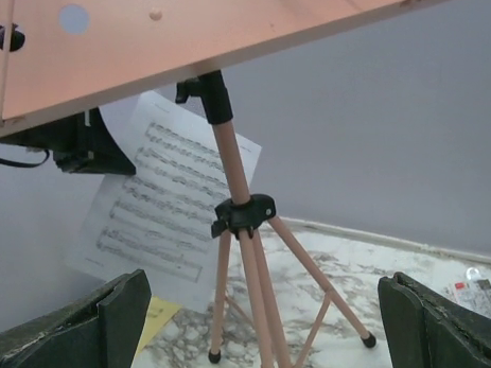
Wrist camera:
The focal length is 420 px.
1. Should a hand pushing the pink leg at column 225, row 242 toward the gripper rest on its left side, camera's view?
yes
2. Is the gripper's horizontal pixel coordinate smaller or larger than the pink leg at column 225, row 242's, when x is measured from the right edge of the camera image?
smaller
